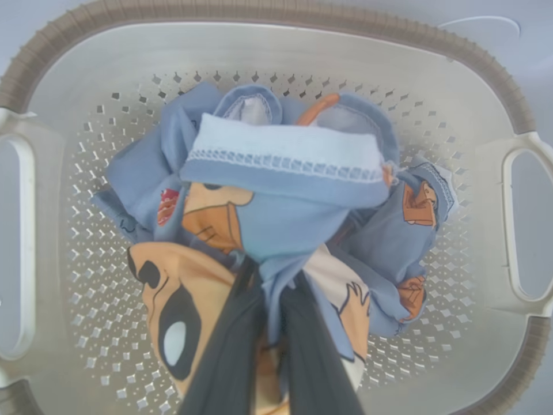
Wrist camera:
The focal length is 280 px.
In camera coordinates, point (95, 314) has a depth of 0.152 meters.
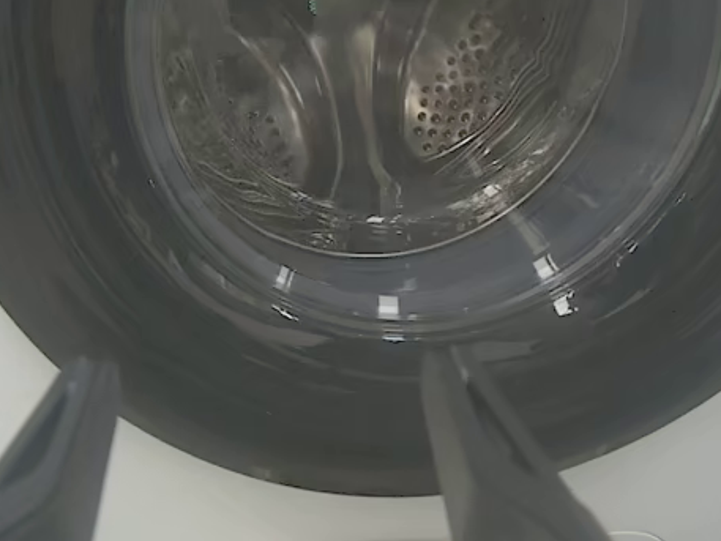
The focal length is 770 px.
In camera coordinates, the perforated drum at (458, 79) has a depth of 0.439 meters.
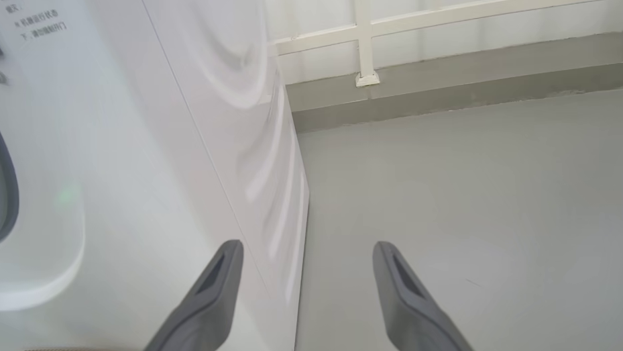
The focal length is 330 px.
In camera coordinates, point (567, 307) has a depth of 0.455 meters.
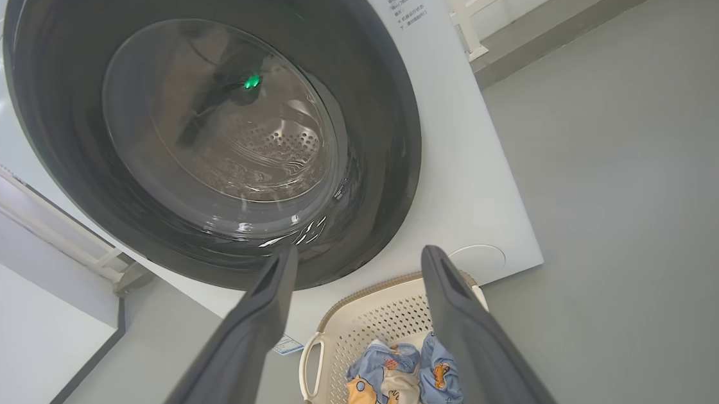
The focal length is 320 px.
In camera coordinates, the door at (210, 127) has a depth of 0.430 meters.
